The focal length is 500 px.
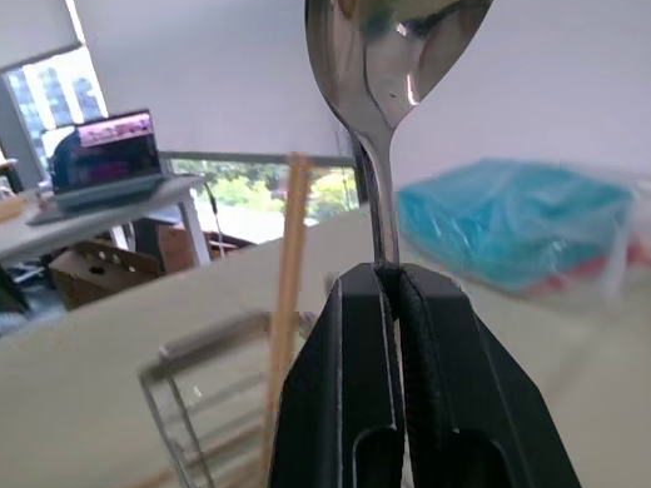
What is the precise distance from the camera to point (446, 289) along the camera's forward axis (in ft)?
0.271

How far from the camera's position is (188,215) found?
4.301ft

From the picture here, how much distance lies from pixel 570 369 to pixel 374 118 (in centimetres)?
37.4

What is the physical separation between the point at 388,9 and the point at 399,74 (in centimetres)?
1.4

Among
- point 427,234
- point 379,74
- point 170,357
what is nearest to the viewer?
point 379,74

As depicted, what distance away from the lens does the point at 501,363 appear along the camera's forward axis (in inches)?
2.69

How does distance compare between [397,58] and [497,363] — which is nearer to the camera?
[497,363]

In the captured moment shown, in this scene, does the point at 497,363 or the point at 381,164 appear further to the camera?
the point at 381,164

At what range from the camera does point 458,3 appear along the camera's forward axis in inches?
4.46

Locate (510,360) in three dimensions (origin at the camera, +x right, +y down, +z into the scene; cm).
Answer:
(2.6, 1.6, 6.9)

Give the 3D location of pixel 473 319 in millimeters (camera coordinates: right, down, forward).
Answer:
(22, 11, 75)

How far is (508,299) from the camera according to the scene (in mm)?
510

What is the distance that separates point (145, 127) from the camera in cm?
132.5

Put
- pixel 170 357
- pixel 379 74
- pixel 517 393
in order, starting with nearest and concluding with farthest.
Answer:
1. pixel 517 393
2. pixel 379 74
3. pixel 170 357

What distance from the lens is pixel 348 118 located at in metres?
0.110

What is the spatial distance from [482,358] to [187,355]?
20.4cm

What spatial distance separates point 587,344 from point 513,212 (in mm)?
159

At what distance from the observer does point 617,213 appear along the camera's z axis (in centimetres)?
51.2

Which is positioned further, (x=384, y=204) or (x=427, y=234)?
(x=427, y=234)

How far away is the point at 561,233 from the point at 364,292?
491mm

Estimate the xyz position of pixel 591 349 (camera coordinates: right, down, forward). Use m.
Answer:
(0.226, 0.090, 0.422)

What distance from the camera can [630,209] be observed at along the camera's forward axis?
51.6cm

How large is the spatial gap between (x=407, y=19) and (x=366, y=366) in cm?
7.9
